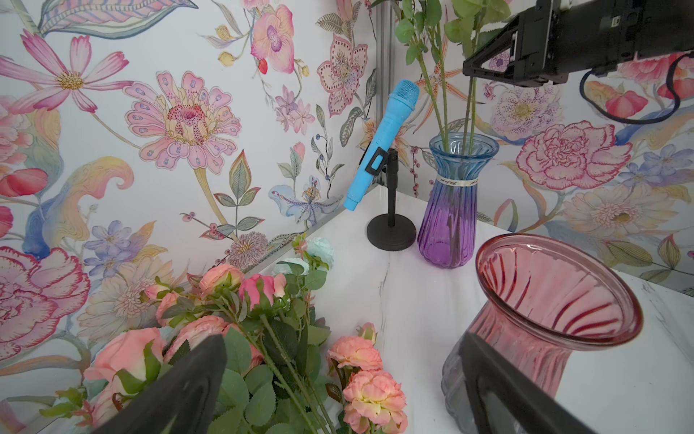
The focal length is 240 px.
Q: For a robot that picked up the toy blue microphone @ [403, 98], which way would it carry it to reach the pink vase @ [560, 306], left or right in the frame?
A: Right.
Q: Does the rose @ [352, 350] appear to the left or to the right of the pink vase @ [560, 306] in the frame?
A: Left.
Q: To reach where the toy blue microphone @ [403, 98] sits, must the pink vase @ [560, 306] move closer to the camera or farther from the camera?
A: Farther.
Q: Does 300 mm of forward motion undershoot the rose @ [352, 350], in terms of where the gripper's fingertips end up? True or false?
A: False.
